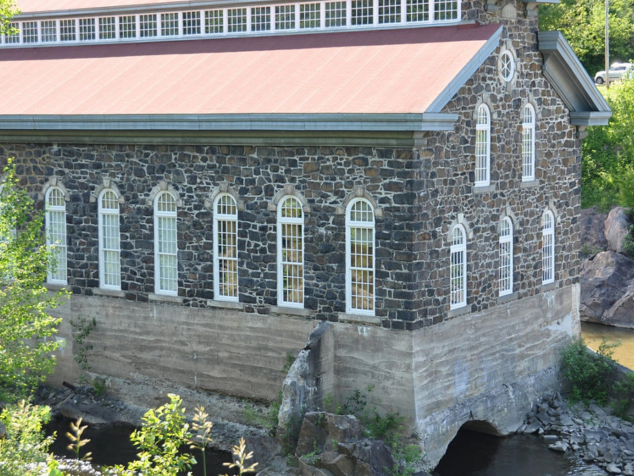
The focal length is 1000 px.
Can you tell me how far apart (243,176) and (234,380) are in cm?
455

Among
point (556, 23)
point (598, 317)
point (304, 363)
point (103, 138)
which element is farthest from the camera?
point (556, 23)

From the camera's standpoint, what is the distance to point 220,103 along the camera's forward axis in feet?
73.0

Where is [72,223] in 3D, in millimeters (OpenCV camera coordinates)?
(-5937, -365, 24581)

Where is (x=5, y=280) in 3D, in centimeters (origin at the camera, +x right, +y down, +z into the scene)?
(-700, 95, 2281)

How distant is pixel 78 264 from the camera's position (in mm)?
24628

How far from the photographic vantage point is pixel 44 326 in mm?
20544

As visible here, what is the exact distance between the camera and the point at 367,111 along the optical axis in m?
19.5

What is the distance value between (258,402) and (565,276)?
28.6 feet

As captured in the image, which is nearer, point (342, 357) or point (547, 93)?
point (342, 357)

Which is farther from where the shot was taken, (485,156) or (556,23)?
(556,23)

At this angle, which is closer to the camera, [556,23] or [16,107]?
[16,107]

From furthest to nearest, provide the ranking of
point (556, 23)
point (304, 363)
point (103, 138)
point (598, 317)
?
point (556, 23)
point (598, 317)
point (103, 138)
point (304, 363)

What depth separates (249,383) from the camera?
73.1 ft

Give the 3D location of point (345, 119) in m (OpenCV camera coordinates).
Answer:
(0.56, -2.35, 19.79)

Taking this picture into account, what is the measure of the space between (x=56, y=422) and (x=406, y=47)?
1198 centimetres

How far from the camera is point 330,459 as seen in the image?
19.0 meters

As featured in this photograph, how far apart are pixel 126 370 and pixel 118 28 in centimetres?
957

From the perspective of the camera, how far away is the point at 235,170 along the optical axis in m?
22.0

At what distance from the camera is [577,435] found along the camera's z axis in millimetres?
22194

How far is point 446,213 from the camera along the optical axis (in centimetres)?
2053

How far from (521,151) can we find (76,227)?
10.9 m

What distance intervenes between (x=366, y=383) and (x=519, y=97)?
25.4ft
